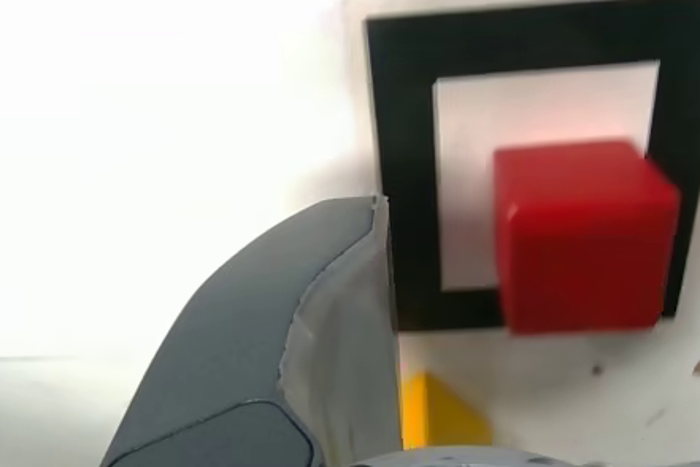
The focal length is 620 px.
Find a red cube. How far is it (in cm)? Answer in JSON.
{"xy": [586, 212], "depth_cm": 15.0}
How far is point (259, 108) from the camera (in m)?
0.18
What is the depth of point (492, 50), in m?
0.17
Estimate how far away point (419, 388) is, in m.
0.22
